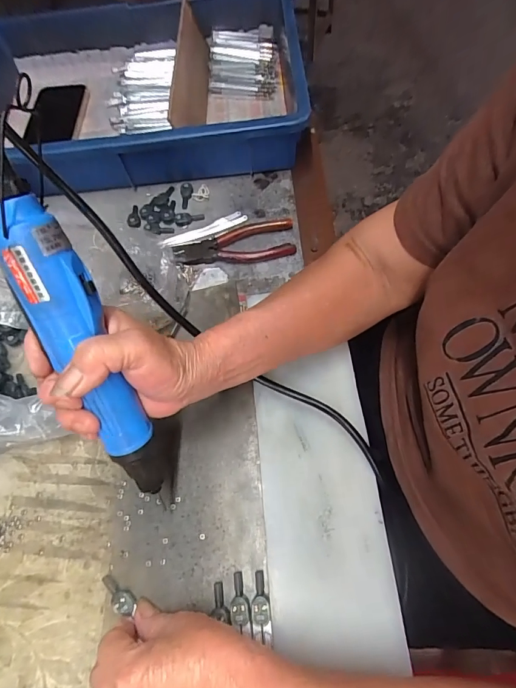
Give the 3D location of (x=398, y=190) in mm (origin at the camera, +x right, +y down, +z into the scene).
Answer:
(431, -471, 1220)

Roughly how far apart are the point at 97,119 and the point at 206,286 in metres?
0.31

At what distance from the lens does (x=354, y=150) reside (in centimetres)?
127.9

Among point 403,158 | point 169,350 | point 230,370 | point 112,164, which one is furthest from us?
point 403,158

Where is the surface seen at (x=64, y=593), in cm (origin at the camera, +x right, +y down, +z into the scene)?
(-15.4, 19.9, 31.6)

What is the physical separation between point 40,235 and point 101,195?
1.097 feet

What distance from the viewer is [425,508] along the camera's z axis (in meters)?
0.36

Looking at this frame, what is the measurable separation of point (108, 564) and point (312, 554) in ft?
0.54

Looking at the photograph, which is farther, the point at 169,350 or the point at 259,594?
the point at 259,594

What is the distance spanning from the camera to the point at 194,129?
421 millimetres

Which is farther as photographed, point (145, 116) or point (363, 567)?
point (145, 116)

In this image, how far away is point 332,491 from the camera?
1.065 ft

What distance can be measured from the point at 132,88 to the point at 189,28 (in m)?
0.10

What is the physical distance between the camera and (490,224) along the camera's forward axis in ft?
0.73

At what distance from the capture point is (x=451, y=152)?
0.25m

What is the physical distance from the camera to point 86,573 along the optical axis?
0.32 m

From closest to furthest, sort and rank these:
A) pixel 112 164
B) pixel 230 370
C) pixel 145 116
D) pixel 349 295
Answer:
1. pixel 230 370
2. pixel 349 295
3. pixel 112 164
4. pixel 145 116

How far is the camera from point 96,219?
277 millimetres

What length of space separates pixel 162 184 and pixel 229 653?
1.554 feet

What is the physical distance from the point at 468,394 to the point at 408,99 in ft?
4.62

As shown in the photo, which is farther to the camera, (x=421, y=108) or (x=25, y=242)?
(x=421, y=108)

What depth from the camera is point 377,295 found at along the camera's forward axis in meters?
0.34

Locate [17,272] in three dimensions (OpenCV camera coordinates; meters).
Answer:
(-0.125, -0.037, 0.206)
